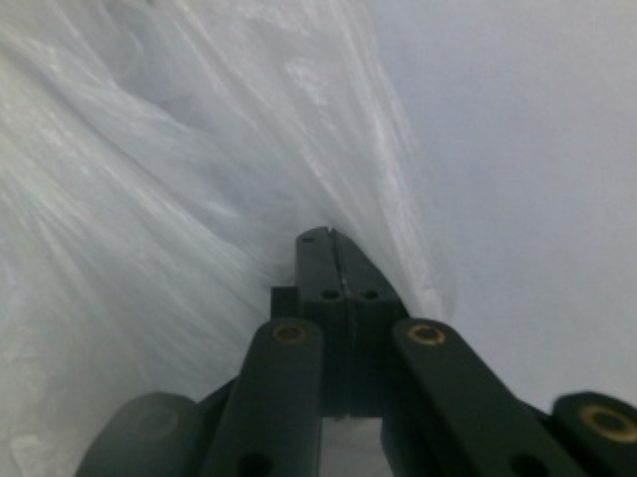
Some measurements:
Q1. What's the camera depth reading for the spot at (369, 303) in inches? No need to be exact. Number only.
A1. 3

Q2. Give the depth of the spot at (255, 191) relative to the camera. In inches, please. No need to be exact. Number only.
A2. 5

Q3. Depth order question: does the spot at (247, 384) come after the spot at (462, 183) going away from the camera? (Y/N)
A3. N

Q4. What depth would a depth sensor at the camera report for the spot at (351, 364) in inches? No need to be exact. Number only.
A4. 3

